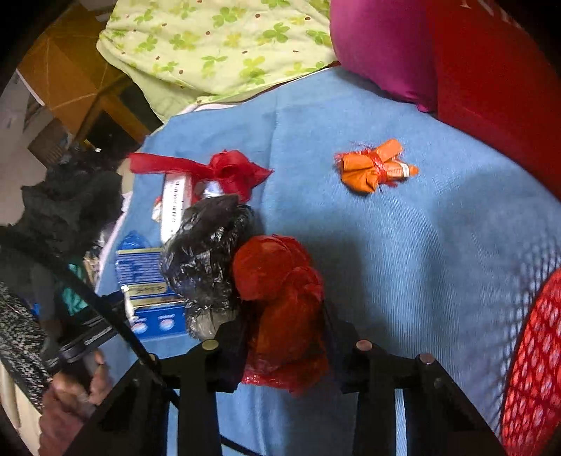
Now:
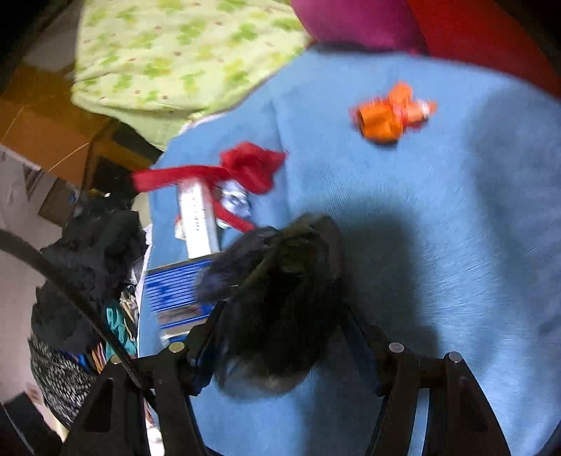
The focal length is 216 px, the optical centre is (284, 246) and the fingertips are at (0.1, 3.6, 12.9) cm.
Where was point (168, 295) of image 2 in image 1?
[139, 272]
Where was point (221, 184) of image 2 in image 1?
[205, 181]
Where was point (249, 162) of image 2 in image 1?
[234, 172]
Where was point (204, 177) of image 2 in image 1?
[192, 172]
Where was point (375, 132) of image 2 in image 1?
[352, 180]
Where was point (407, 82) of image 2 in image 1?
[400, 139]
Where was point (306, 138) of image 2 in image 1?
[291, 162]
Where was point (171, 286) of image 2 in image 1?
[143, 266]
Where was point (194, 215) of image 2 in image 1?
[173, 204]
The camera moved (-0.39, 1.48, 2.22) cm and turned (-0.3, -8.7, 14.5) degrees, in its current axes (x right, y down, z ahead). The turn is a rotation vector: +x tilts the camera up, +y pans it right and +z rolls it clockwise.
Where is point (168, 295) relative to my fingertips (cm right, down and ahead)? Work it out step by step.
Match in image 1: (139, 272)
Lens distortion: too large to triangulate
Depth by eye ≈ 13.8 cm
Right of the camera ≈ -8.4 cm
Down from the camera ≈ 3.5 cm
From the fingertips = (right, down, depth) − fingertips = (-8.4, 3.5, 13.8) − (0.1, 3.6, 12.9) = (-8.5, -0.1, 0.9) cm
Would closing now pinch that exact spot? no
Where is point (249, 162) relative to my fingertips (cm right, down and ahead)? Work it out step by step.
Match in image 1: (234, 172)
Lens distortion: too large to triangulate
Depth by eye ≈ 20.3 cm
Right of the camera ≈ -3.5 cm
Down from the camera ≈ -8.4 cm
From the fingertips = (right, down, depth) − fingertips = (-3.5, -8.4, 20.3) − (0.1, 3.6, 12.9) = (-3.6, -12.0, 7.4) cm
Would closing now pinch that exact spot? no
